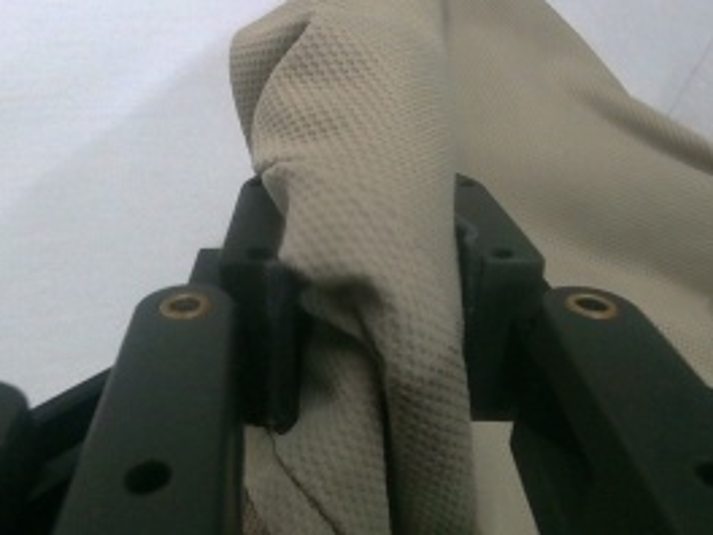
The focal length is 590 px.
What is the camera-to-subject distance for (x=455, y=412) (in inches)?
3.22

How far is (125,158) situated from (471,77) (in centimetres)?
9.4

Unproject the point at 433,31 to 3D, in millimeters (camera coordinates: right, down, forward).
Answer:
(14, -44, 112)

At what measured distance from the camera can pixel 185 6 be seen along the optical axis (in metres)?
0.171

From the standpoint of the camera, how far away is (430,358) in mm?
78

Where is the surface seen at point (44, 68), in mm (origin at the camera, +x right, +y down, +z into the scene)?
(-83, -53, 151)

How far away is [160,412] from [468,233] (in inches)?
2.09

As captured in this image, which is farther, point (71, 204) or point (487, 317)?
point (71, 204)

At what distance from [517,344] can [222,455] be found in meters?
0.047

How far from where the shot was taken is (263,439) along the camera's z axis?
0.088 meters

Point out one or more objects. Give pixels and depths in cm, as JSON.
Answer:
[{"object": "fabric", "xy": [379, 287], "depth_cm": 7.8}]

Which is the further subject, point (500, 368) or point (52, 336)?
point (52, 336)

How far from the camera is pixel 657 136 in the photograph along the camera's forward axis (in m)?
0.162

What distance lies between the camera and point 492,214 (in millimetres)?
98

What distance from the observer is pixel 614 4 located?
21.8 centimetres

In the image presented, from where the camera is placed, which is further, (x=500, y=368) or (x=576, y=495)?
(x=500, y=368)

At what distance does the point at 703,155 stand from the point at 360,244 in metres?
0.122

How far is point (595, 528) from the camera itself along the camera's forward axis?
0.205 ft
